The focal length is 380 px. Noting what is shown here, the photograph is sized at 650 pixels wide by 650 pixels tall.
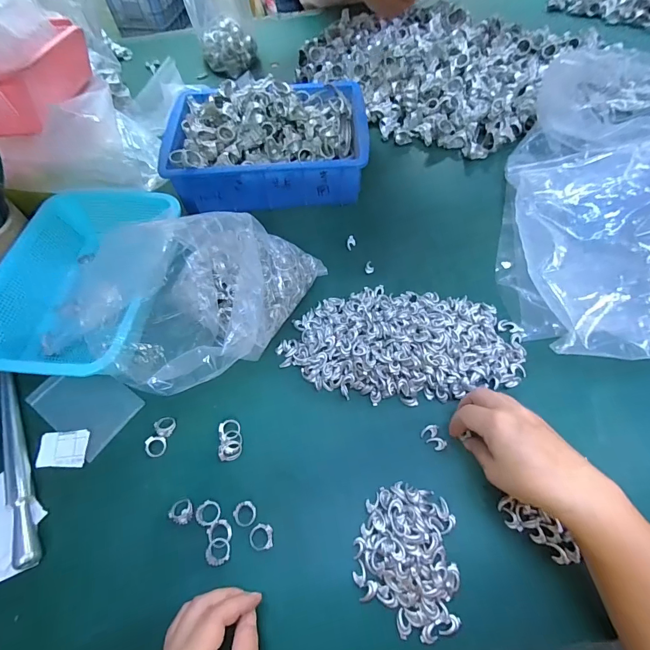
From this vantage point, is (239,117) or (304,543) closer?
(304,543)

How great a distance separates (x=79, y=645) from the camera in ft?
1.08

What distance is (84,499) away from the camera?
1.282 ft

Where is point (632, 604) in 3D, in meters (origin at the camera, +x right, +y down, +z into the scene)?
(0.214, 0.195, 0.262)

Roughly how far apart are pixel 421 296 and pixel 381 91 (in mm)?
420

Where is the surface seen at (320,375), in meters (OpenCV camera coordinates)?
(-0.005, 0.058, 0.433)

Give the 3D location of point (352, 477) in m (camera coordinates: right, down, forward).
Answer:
(0.028, 0.156, 0.384)

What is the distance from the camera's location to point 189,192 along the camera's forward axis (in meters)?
0.55

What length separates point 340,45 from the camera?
77.9 centimetres

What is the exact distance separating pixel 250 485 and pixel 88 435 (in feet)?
0.64

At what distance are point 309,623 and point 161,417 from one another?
0.25 m

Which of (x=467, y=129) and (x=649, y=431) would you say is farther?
(x=467, y=129)

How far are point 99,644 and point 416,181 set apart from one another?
0.68 meters

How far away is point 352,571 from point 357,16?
3.398ft

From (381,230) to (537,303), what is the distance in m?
0.23

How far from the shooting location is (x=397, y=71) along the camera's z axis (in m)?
0.66

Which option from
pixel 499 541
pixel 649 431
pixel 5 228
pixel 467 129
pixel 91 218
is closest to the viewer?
pixel 499 541

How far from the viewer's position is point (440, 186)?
605mm

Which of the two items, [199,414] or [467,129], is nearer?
[199,414]

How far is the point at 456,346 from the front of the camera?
0.43 meters

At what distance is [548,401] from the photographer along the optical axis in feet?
1.36

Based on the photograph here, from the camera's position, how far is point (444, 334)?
43.1 cm

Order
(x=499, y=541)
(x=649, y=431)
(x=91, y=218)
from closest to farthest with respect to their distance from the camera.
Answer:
1. (x=499, y=541)
2. (x=649, y=431)
3. (x=91, y=218)
